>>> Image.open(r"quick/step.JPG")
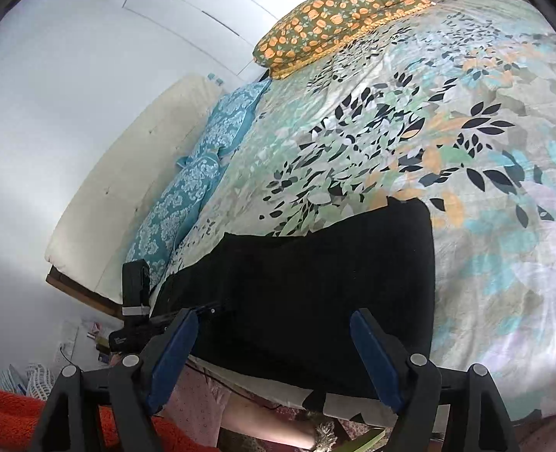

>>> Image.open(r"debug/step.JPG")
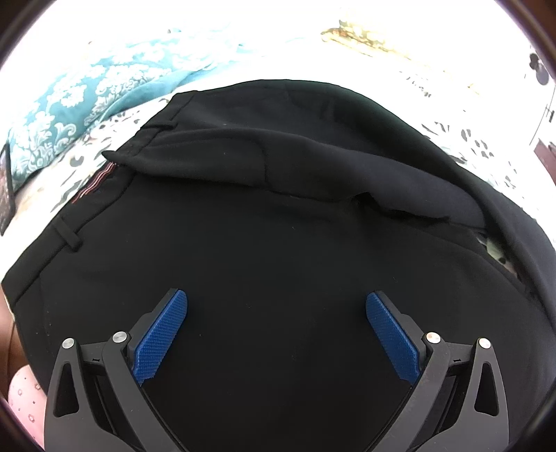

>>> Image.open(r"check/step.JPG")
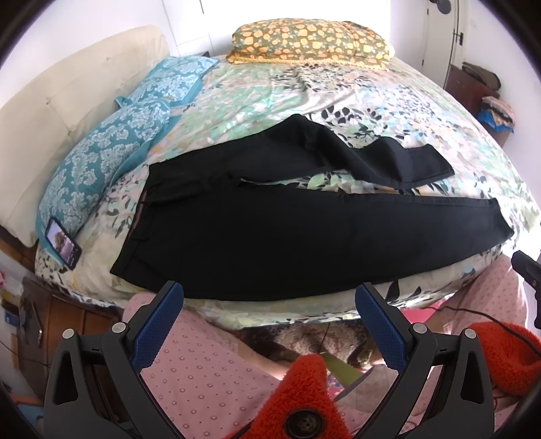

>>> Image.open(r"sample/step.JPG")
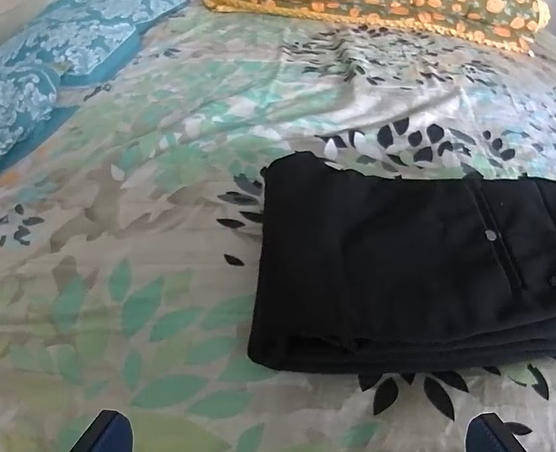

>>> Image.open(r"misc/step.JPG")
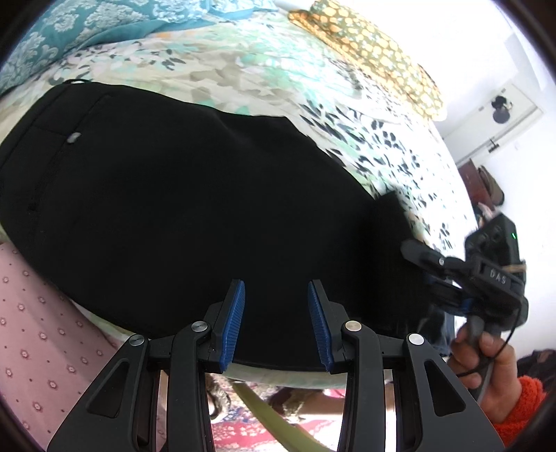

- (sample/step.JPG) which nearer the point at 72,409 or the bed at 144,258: point at 72,409
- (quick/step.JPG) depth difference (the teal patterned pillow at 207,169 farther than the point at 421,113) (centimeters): 64
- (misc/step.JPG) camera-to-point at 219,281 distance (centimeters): 15
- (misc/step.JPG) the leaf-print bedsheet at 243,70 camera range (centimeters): 32
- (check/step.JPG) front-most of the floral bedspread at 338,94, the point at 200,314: point at 200,314
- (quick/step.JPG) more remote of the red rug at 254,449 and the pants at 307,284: red rug
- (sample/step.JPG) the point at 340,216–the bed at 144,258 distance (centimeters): 19
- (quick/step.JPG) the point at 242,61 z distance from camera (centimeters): 201
